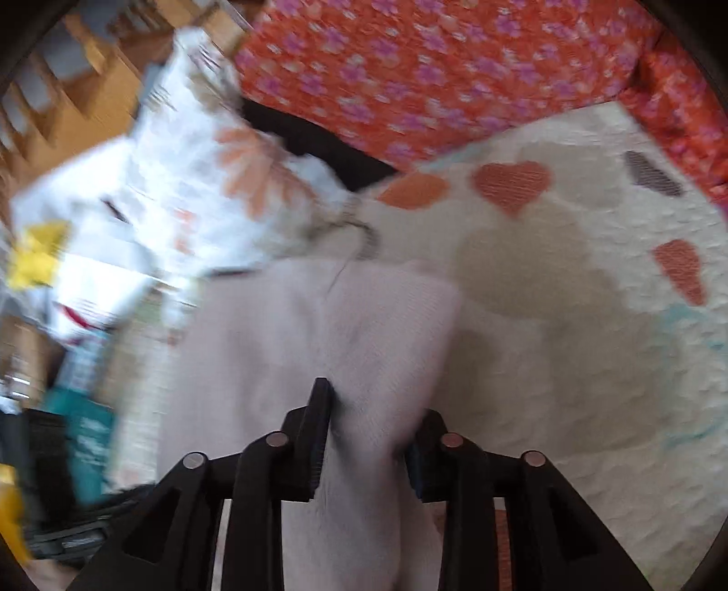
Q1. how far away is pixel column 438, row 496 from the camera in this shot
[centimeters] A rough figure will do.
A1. Estimated at 6 cm.

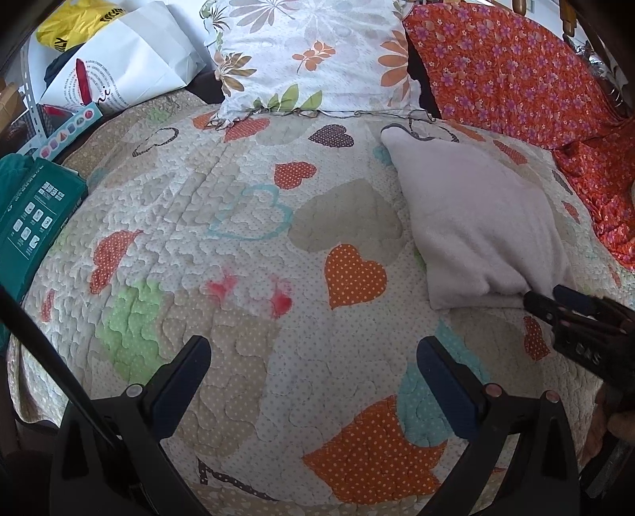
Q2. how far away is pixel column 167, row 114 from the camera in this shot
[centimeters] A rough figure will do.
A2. Estimated at 47 cm.

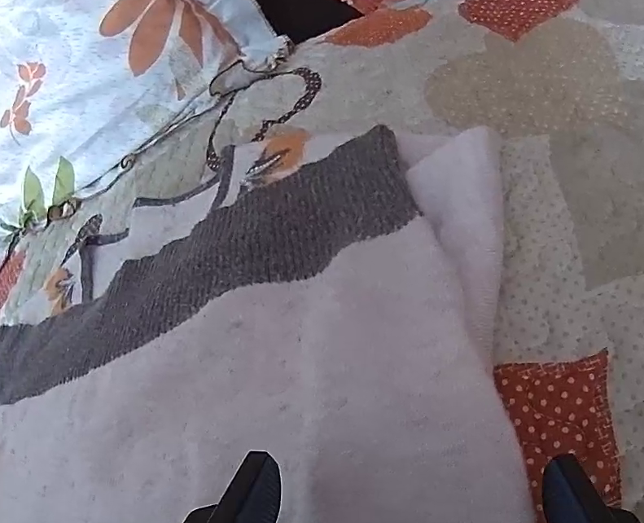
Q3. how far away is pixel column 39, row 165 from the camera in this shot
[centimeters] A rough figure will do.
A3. Estimated at 45 cm.

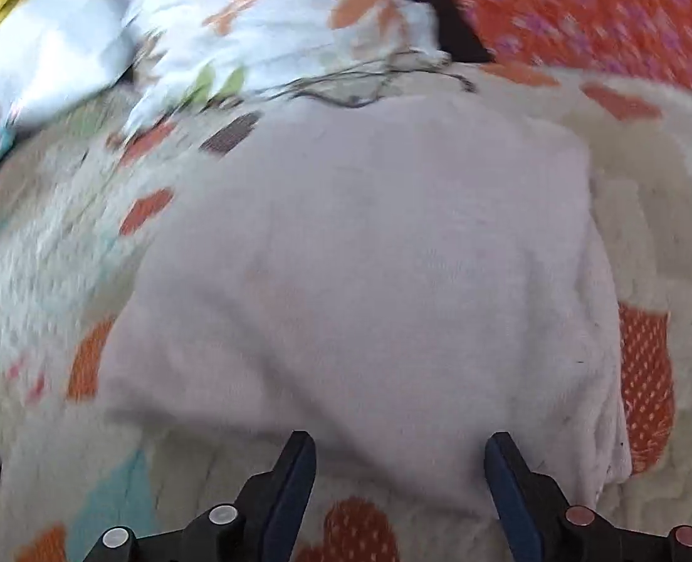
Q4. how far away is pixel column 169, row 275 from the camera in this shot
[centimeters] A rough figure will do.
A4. Estimated at 15 cm.

